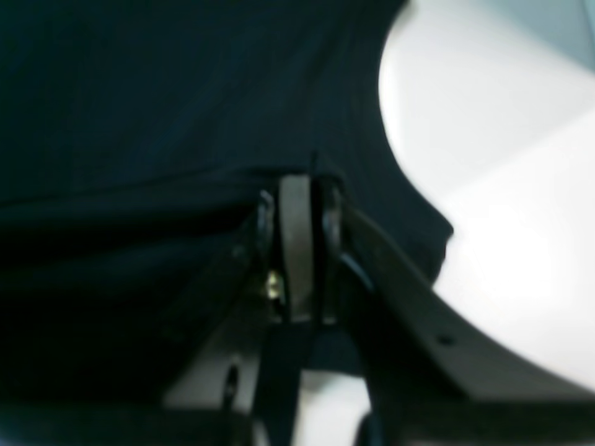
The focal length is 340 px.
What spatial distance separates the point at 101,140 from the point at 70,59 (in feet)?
0.224

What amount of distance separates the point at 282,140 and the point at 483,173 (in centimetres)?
12.2

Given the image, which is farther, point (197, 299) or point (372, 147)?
point (372, 147)

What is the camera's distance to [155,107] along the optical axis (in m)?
0.219

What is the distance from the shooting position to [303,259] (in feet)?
0.318

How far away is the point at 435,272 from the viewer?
18.5 cm

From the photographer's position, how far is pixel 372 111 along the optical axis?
207mm

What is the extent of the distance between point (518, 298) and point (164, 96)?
0.242 metres

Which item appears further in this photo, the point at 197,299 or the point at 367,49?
the point at 367,49

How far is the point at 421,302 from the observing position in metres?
0.065

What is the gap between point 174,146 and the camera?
0.210m

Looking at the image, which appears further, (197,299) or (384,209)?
(384,209)

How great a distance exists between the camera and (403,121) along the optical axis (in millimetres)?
210

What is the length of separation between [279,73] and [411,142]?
0.094 metres

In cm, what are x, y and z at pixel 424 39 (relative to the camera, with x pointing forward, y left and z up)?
(22.2, -8.5, 12.2)

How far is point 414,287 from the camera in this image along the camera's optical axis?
69mm

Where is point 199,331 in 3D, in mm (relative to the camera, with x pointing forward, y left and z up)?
(61, 17, -19)

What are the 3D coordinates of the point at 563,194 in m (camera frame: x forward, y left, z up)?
(0.191, -0.156, 0.017)

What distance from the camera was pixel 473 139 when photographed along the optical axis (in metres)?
0.204

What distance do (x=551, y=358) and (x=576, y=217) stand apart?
8.1 cm

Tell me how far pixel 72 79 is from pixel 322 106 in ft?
0.546
